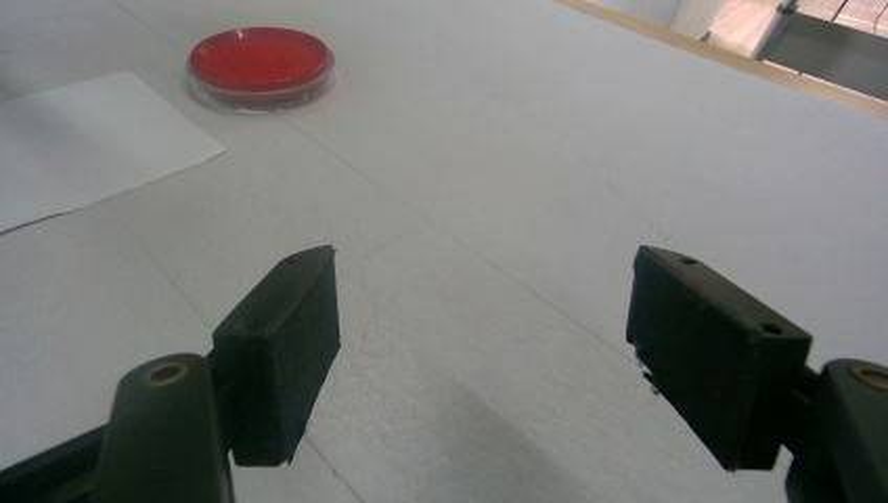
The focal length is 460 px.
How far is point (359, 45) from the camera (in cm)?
31.1
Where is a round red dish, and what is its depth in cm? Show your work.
Pixel: (256, 68)
Opposite edges: (189, 68), (331, 68)
Span in the image = 331 - 189 = 142 px
Actual span ~ 7.5 cm
Distance from the camera = focal length * actual span / span in the image = 460 * 7.5 / 142 = 24.3 cm
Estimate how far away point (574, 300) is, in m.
0.172
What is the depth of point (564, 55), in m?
0.327
